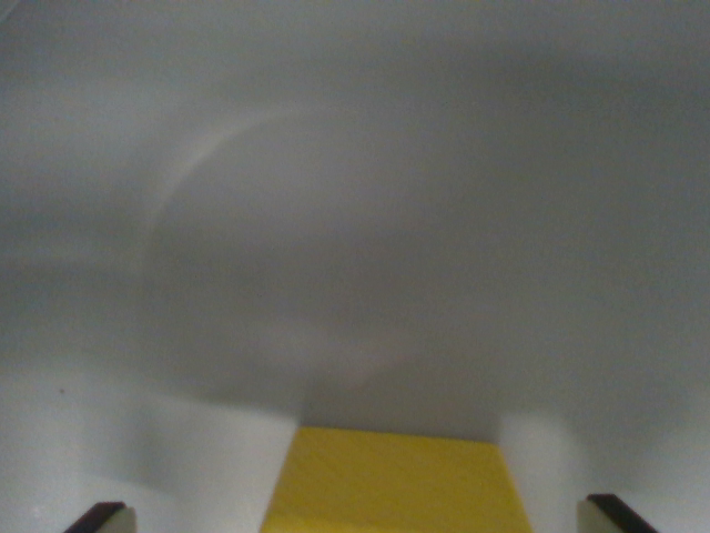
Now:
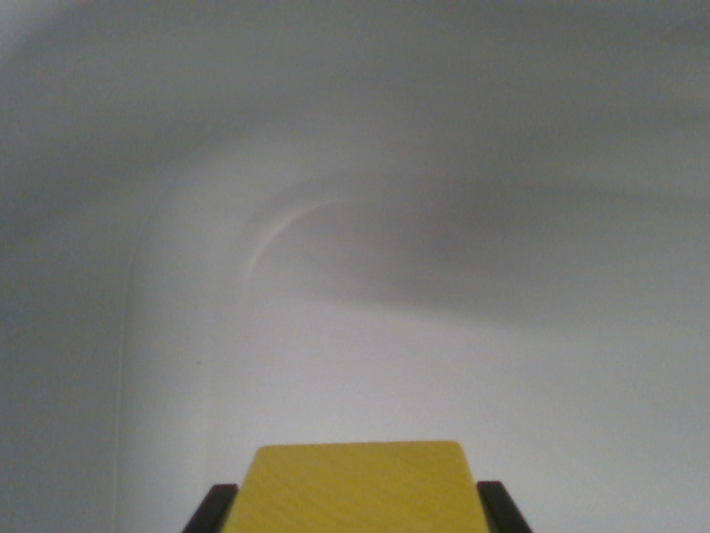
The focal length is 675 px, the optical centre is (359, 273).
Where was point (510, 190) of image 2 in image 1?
[606, 91]
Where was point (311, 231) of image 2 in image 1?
[254, 165]
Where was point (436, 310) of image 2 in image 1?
[471, 303]
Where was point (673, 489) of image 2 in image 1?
out of view
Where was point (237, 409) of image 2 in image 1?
[133, 470]
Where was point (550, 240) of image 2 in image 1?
[674, 181]
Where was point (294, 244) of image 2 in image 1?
[226, 188]
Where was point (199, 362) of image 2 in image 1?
[65, 391]
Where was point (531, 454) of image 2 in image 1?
out of view
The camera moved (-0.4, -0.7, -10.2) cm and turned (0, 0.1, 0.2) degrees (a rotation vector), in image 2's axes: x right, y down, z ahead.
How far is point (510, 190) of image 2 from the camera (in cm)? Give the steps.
Same point in image 1: (606, 91)
Lens distortion: small
With the camera's turn undone = (606, 91) rotated by (0, -0.1, -0.2) degrees = (604, 90)
Parallax in y = 90 − 190 = -100 px
Pixels from centre = 90 − 273 = -183 px
Depth = (focal length × move down − pixels from centre × move ahead) ÷ parallax = (675 × (-0.7) − (-183) × (-10.2)) ÷ (-100) = (-472.5 − 1866.6) ÷ (-100) = -2339.1 ÷ (-100) = 23.4 cm
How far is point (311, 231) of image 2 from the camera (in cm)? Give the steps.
Same point in image 1: (254, 165)
Lens distortion: small
With the camera's turn undone = (254, 165) rotated by (0, -0.1, -0.2) degrees = (252, 165)
Parallax in y = 165 − 231 = -66 px
Pixels from centre = 165 − 273 = -108 px
Depth = (focal length × move down − pixels from centre × move ahead) ÷ parallax = (675 × (-0.7) − (-108) × (-10.2)) ÷ (-66) = (-472.5 − 1101.6) ÷ (-66) = -1574.1 ÷ (-66) = 23.8 cm
